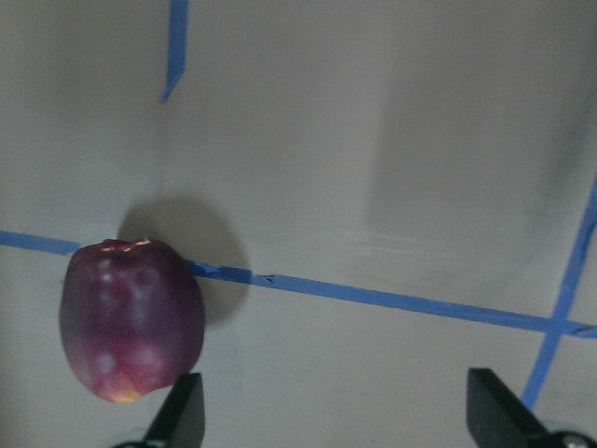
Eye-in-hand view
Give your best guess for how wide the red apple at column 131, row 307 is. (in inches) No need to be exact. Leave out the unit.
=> 3
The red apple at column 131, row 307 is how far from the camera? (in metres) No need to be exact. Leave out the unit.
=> 0.22
